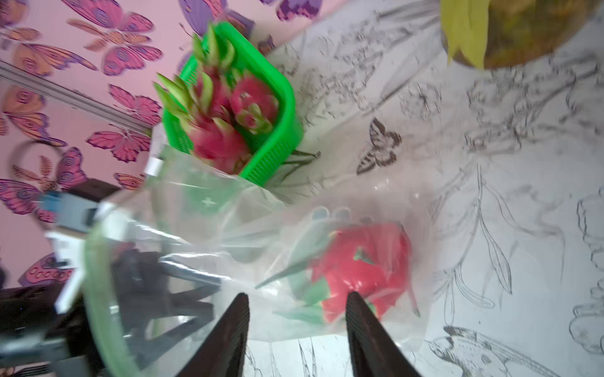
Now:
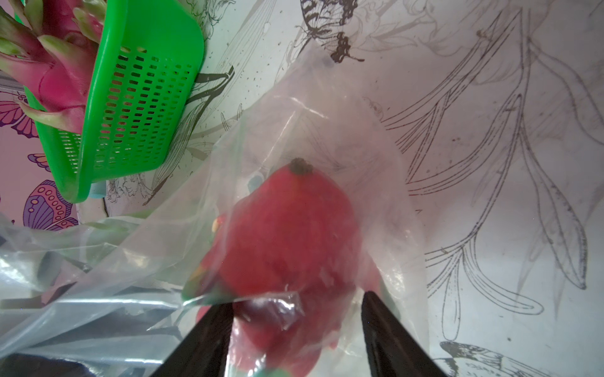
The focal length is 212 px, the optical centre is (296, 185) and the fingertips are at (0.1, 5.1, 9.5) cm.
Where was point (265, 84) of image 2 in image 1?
[342, 166]
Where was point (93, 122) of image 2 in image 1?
[246, 173]
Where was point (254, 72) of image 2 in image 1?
[335, 158]
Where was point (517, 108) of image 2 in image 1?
[478, 205]
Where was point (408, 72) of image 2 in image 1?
[427, 178]
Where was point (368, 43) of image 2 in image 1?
[406, 160]
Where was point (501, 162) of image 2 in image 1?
[472, 229]
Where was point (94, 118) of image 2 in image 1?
[248, 171]
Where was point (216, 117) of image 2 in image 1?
[302, 177]
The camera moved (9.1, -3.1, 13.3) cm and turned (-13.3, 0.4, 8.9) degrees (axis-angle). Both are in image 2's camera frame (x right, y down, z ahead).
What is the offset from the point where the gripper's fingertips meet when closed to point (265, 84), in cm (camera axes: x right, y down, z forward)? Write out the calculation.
Match in image 1: (342, 166)
Lens distortion: small
Without the rotation = (342, 166) rotated by (13.3, -0.4, -8.9) degrees = (335, 107)
Parallax in x = 335 − 265 = 70 px
Pixels from centre = 335 − 296 = 39 px
Depth = (focal length × move right − pixels from centre × move ahead) / parallax = (212 × 9.1 − 39 × 13.3) / 70 = (1929.2 − 518.7) / 70 = 1410.5 / 70 = 20.1 cm
Right of the camera ≈ -2.9 cm
Down from the camera ≈ -8.9 cm
Offset = (right, down, depth) − fingertips = (-2.9, -8.9, 20.1) − (0.1, 5.1, 9.5) = (-3.0, -14.0, 10.6) cm
Would closing now pinch that exact spot? no
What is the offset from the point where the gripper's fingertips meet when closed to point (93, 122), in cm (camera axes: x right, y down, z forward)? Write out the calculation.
Match in image 1: (246, 173)
Lens distortion: small
Without the rotation = (246, 173) rotated by (13.3, -0.4, -8.9) degrees = (237, 131)
Parallax in x = 237 − 93 = 144 px
Pixels from centre = 237 − 296 = -59 px
Depth = (focal length × move right − pixels from centre × move ahead) / parallax = (212 × 9.1 − (-59) × 13.3) / 144 = (1929.2 − (-784.7)) / 144 = 2713.9 / 144 = 18.8 cm
Right of the camera ≈ -18.1 cm
Down from the camera ≈ -5.2 cm
Offset = (right, down, depth) − fingertips = (-18.1, -5.2, 18.8) − (0.1, 5.1, 9.5) = (-18.2, -10.3, 9.3) cm
Would closing now pinch that exact spot? no
